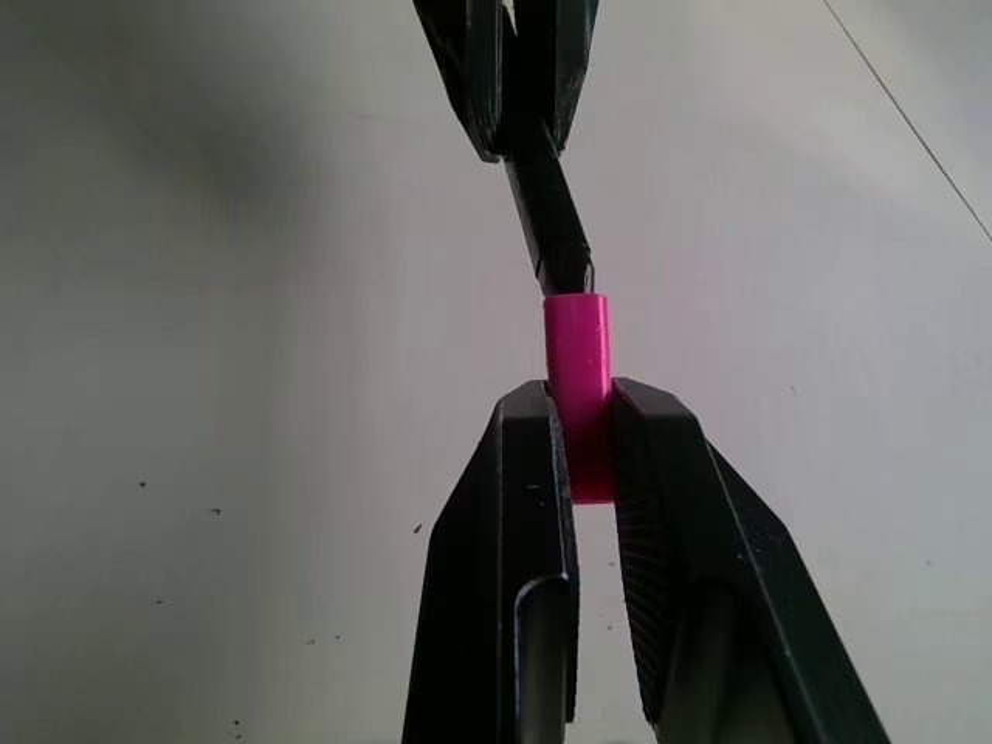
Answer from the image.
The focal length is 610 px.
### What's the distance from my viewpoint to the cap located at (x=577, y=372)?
approx. 9.2 cm

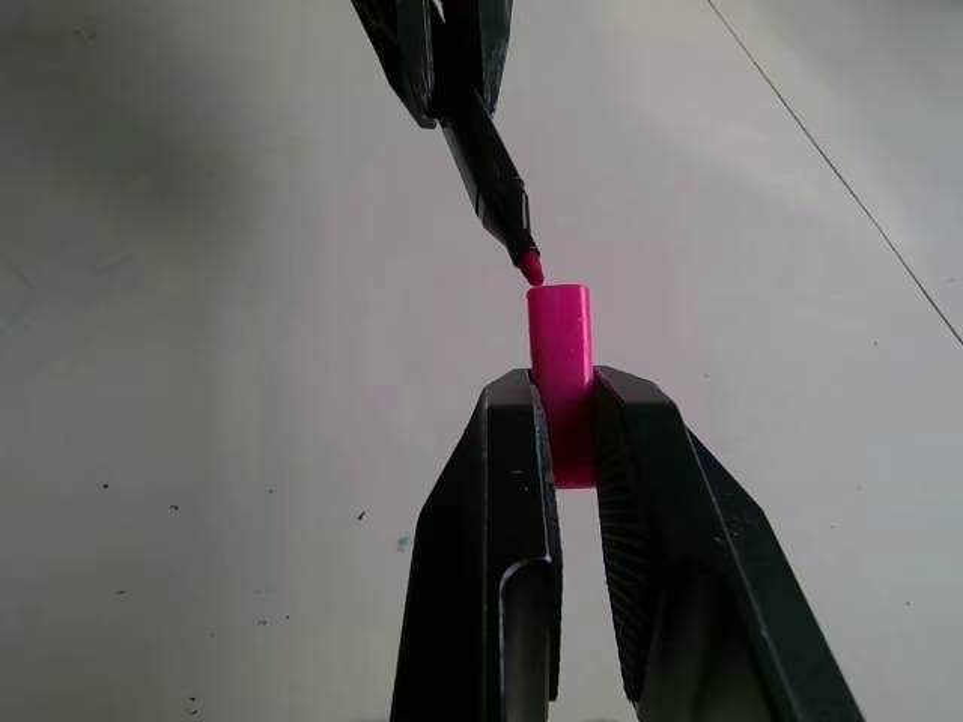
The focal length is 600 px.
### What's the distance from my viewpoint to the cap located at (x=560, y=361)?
approx. 9.5 cm

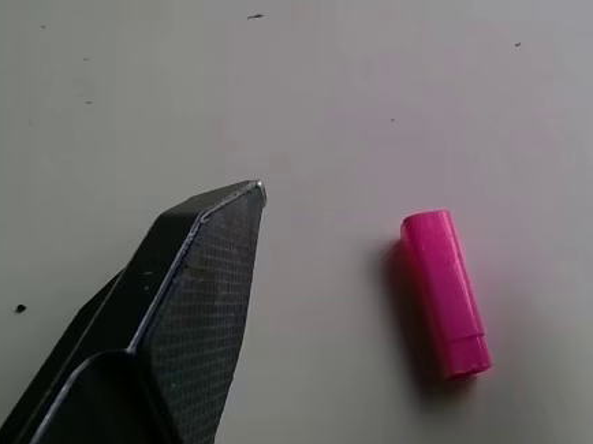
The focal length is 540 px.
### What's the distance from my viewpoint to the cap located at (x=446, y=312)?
approx. 11.3 cm

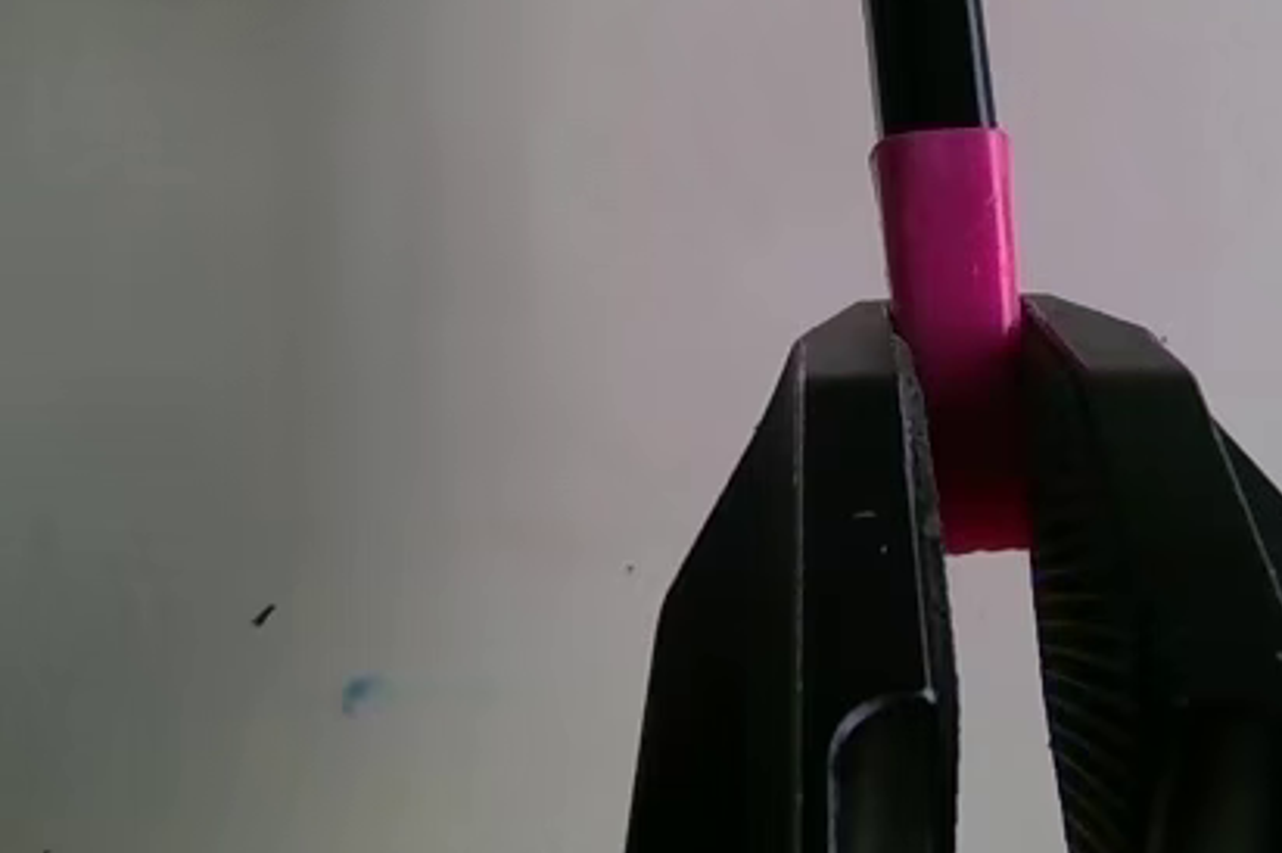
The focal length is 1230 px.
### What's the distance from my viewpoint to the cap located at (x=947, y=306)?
approx. 9.1 cm

